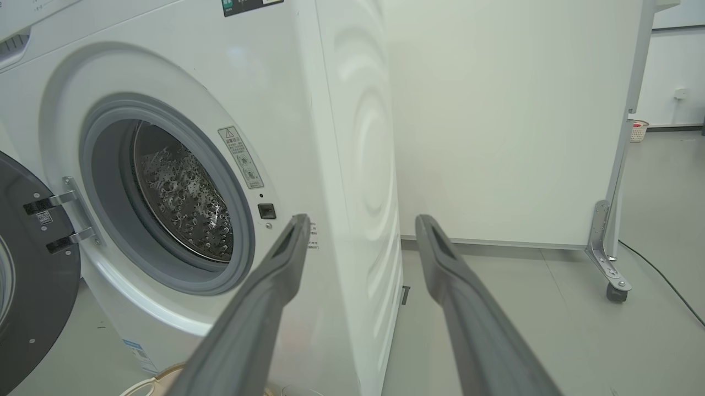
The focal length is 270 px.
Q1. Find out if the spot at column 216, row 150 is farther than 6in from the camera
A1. yes

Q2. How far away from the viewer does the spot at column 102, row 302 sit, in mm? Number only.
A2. 599

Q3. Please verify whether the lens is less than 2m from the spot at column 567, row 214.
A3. yes

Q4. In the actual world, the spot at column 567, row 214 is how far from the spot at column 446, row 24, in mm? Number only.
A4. 697

